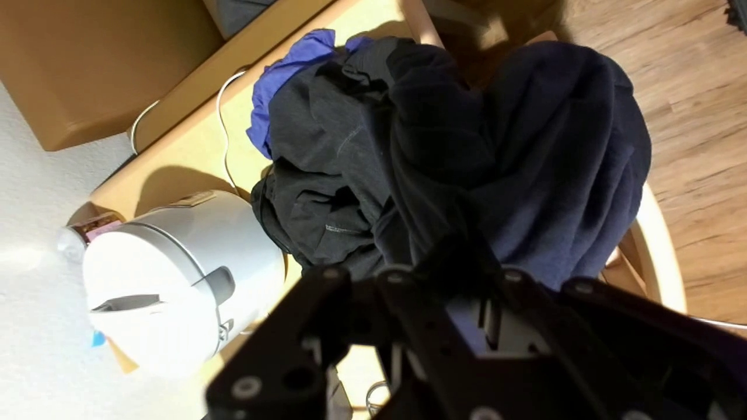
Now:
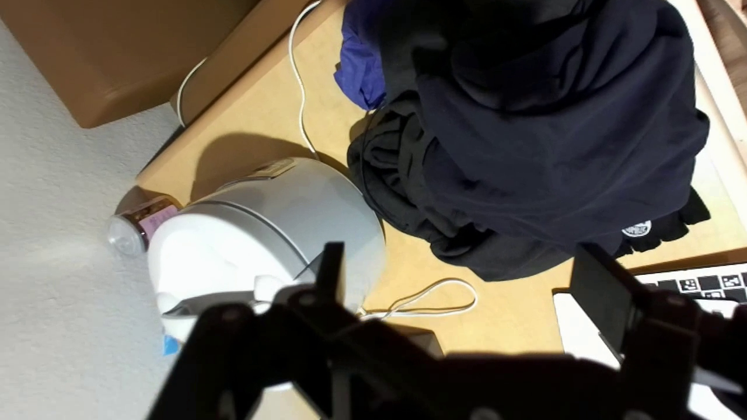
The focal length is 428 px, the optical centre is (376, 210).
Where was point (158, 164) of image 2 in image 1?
[110, 184]
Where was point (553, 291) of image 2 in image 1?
hidden
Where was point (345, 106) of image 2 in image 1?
[257, 154]
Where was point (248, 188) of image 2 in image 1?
[169, 213]
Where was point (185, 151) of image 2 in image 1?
[132, 176]
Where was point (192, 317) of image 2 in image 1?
[112, 313]
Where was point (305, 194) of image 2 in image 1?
[215, 222]
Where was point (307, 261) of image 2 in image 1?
[204, 274]
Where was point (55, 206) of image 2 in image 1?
[14, 215]
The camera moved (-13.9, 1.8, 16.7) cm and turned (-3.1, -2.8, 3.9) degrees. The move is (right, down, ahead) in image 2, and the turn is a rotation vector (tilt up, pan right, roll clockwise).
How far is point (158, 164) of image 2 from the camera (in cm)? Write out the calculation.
Same point in image 1: (110, 184)
Lens distortion: small
Corrected for the turn = (110, 184) rotated by (3.1, 2.8, -3.9) degrees = (135, 179)
Parallax in x = 135 - 158 = -23 px
Pixels from centre = 135 - 376 = -241 px
Depth = (focal length × move right - pixels from centre × move ahead) / parallax = (428 × (-13.9) - (-241) × 16.7) / (-23) = (-5949.2 - (-4024.7)) / (-23) = -1924.5 / (-23) = 83.7 cm
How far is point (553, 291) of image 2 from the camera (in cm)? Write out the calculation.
Same point in image 1: hidden, so can't triangulate
Depth ≈ 59.9 cm
